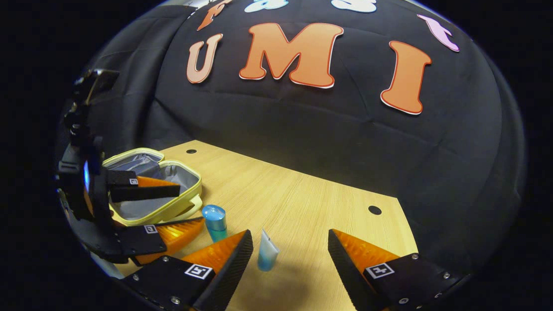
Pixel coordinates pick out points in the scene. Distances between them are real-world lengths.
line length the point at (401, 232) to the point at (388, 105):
18.2 in.
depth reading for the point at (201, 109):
27.8 in.
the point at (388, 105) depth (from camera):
15.2 in.
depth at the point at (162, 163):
17.0 in.
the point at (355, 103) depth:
17.1 in.
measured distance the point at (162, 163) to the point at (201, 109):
15.6 in.
